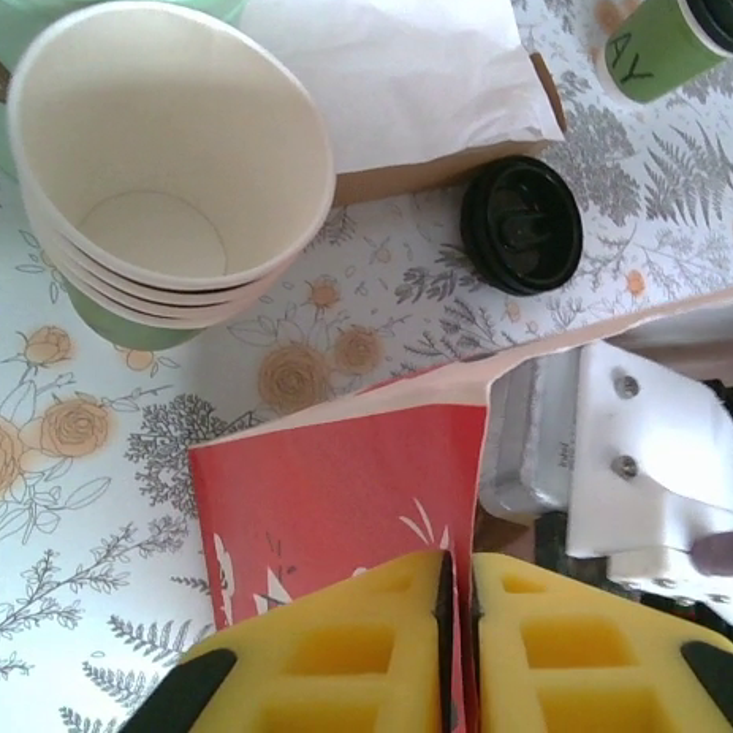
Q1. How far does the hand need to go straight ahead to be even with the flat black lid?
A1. Approximately 347 millimetres

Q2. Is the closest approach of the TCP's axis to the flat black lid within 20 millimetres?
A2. No

